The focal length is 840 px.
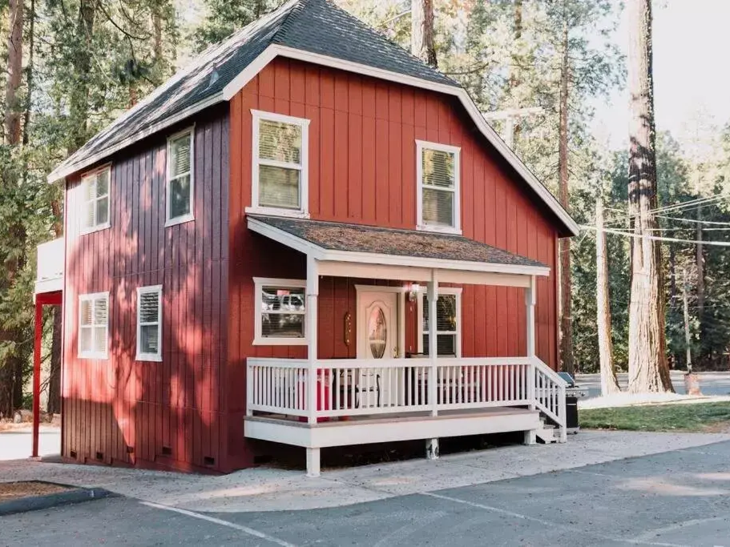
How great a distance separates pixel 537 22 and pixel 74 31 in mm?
16960

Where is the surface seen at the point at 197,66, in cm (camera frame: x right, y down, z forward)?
(-363, -448, 1823)

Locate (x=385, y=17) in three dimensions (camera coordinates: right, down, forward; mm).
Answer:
(638, -8185, 26967)

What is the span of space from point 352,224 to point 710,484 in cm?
700

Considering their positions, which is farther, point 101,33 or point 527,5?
point 527,5

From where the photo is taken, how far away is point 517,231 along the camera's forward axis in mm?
17426

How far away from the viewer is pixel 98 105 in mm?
28626

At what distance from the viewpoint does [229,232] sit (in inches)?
524

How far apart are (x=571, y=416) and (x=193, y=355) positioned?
23.3ft

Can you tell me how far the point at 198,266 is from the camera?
14176mm

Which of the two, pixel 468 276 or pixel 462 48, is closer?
pixel 468 276

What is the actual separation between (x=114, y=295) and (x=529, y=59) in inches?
739

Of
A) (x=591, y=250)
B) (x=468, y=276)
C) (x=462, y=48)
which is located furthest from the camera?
(x=591, y=250)

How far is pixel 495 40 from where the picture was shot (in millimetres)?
29137

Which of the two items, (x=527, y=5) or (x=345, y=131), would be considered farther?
(x=527, y=5)

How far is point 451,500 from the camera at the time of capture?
393 inches

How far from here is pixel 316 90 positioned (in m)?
14.5

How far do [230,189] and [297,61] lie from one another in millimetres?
2637

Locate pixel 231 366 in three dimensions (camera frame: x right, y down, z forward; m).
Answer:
(-2.09, 1.45, 13.14)

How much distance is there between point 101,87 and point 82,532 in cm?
1683

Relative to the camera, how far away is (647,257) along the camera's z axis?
71.8ft

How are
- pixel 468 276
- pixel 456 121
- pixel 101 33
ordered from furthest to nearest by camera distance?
pixel 101 33, pixel 456 121, pixel 468 276

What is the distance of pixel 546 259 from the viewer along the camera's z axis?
58.4ft
